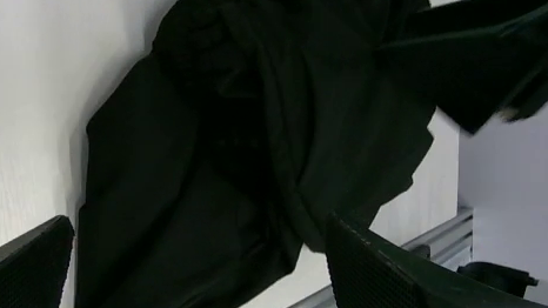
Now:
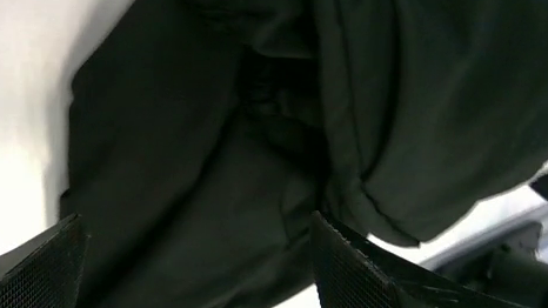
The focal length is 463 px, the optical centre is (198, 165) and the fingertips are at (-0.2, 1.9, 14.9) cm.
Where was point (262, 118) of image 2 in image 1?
[219, 152]
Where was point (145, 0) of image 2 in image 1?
[136, 69]
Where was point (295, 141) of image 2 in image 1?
[243, 169]
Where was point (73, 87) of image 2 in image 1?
[87, 130]
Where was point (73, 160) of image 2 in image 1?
[88, 184]
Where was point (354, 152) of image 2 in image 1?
[289, 162]
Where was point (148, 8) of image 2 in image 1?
[140, 74]
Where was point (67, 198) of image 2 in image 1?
[87, 210]
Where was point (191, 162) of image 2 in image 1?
[173, 183]
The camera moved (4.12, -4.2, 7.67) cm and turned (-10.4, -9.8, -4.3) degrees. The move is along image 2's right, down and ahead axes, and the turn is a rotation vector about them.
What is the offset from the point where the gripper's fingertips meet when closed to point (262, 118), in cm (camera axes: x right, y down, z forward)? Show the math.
Same point in image 1: (219, 152)
Lens distortion: small
With the camera's turn undone = (219, 152) rotated by (10.4, 9.8, 4.3) degrees = (306, 70)
Parallax in y = 70 - 118 = -48 px
Pixels from centre = 70 - 165 = -95 px
Depth = (focal length * move down - pixels from centre * move ahead) / parallax = (463 * (-4.2) - (-95) * 7.67) / (-48) = (-1944.6 - (-728.65)) / (-48) = -1215.95 / (-48) = 25.3 cm
Right of the camera = (x - centre x) * depth / focal length = (262 - 198) * 25.3 / 463 = 3.5 cm
Down from the camera = (y - centre y) * depth / focal length = (118 - 165) * 25.3 / 463 = -2.6 cm
Offset = (right, down, depth) - fingertips = (3.5, -2.6, 25.3) - (-0.2, 1.9, 14.9) = (3.7, -4.5, 10.4) cm
Would the fingertips close on that exact spot? no
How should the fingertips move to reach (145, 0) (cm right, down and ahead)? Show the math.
Same point in image 1: (136, 69)
Lens distortion: small
With the camera's turn undone = (136, 69) rotated by (10.4, 9.8, 4.3) degrees = (225, -24)
Parallax in x = 225 - 145 = 80 px
Pixels from centre = 225 - 198 = 27 px
Depth = (focal length * move right - pixels from centre * move ahead) / parallax = (463 * 4.12 - 27 * 7.67) / 80 = (1907.56 - 207.09) / 80 = 1700.47 / 80 = 21.3 cm
Right of the camera = (x - centre x) * depth / focal length = (145 - 198) * 21.3 / 463 = -2.4 cm
Down from the camera = (y - centre y) * depth / focal length = (0 - 165) * 21.3 / 463 = -7.6 cm
Offset = (right, down, depth) - fingertips = (-2.4, -7.6, 21.3) - (-0.2, 1.9, 14.9) = (-2.2, -9.5, 6.4) cm
Would the fingertips close on that exact spot? no
